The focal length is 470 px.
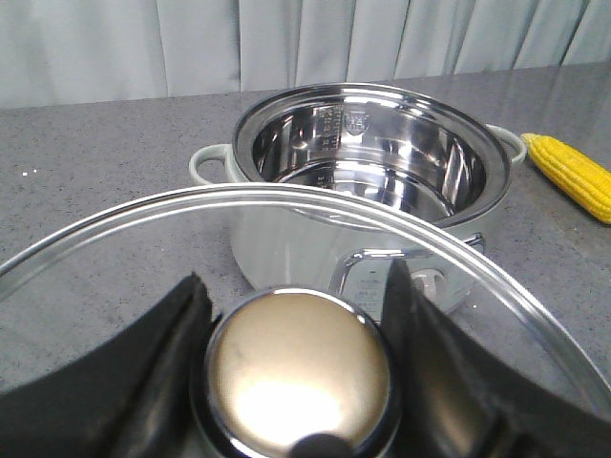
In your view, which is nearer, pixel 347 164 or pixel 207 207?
pixel 207 207

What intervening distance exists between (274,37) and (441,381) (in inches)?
28.25

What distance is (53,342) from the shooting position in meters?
0.38

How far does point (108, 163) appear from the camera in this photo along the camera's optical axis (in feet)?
1.93

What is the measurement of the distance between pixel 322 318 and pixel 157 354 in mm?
36

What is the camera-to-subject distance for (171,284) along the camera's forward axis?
43.2 centimetres

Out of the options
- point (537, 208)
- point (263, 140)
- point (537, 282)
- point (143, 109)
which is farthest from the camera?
point (143, 109)

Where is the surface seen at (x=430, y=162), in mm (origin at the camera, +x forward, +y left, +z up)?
(465, -123, 45)

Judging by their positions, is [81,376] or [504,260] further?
[504,260]

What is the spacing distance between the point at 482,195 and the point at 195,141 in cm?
41.6

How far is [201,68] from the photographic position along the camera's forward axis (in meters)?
0.73

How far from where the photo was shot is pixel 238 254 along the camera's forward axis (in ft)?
1.21

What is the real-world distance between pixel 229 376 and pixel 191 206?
10.0cm

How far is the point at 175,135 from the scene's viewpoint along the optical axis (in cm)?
65.1

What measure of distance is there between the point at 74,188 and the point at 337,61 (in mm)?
476

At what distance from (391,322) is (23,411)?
0.253 feet

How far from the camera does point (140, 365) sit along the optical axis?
0.08 m

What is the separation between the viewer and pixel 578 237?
1.729 feet

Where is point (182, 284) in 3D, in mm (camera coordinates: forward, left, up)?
(110, 29, -18)

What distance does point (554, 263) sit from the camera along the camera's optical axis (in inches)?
19.25

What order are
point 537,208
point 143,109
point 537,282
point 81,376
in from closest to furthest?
point 81,376, point 537,282, point 537,208, point 143,109

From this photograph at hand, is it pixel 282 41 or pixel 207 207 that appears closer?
pixel 207 207

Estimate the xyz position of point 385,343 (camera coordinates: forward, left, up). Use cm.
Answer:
(10.3, -1.7, -3.0)
